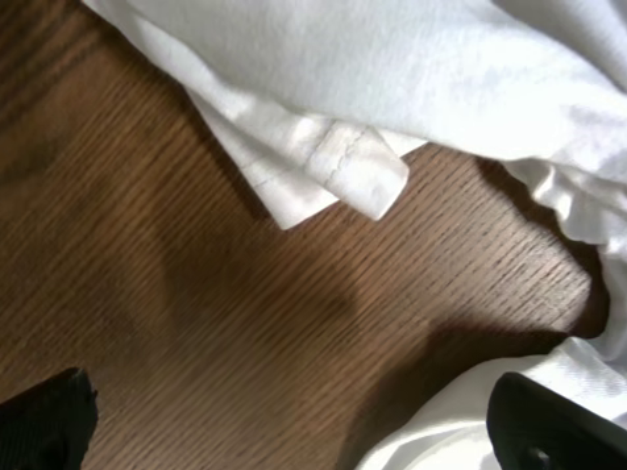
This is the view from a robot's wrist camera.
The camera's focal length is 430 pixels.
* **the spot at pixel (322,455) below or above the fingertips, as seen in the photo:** below
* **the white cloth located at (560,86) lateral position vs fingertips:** 2.0 inches to the right
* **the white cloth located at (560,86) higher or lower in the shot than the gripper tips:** higher
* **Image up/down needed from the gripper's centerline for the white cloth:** up
